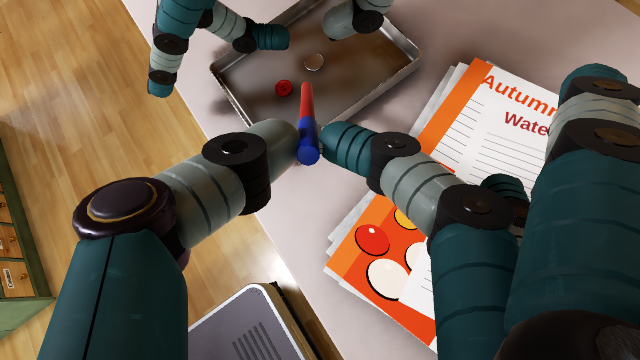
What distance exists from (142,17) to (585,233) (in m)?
0.575

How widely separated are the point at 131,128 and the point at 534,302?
2.102 meters

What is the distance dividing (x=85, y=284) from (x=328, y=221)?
0.265m

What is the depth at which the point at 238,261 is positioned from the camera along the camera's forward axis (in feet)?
4.979

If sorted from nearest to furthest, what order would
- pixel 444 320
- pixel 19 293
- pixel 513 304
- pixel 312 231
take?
pixel 513 304, pixel 444 320, pixel 312 231, pixel 19 293

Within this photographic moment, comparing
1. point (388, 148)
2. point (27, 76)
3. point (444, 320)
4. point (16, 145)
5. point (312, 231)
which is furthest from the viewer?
point (27, 76)

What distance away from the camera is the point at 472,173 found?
308 mm

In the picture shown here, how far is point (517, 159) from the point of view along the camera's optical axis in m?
0.304

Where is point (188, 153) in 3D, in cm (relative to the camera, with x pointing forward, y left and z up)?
(173.3, 67.3, 13.6)

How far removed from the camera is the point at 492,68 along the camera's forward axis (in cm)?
33.4

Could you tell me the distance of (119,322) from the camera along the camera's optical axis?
8.8 cm

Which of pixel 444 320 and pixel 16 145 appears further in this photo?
pixel 16 145

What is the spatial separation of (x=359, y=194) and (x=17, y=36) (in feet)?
9.700

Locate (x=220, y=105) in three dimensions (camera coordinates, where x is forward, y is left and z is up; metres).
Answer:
(0.418, 0.123, 0.092)

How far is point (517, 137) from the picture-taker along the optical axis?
0.310 meters

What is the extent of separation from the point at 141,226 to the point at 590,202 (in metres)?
0.131

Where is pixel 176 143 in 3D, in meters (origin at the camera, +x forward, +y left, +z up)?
(1.764, 0.748, 0.190)

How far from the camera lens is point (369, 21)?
12.97 inches

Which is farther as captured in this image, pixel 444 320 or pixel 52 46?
pixel 52 46

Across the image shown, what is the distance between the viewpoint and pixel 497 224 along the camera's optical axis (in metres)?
0.125

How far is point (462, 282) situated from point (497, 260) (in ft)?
0.048

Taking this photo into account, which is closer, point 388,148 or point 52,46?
point 388,148

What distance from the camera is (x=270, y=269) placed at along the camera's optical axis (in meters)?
1.480
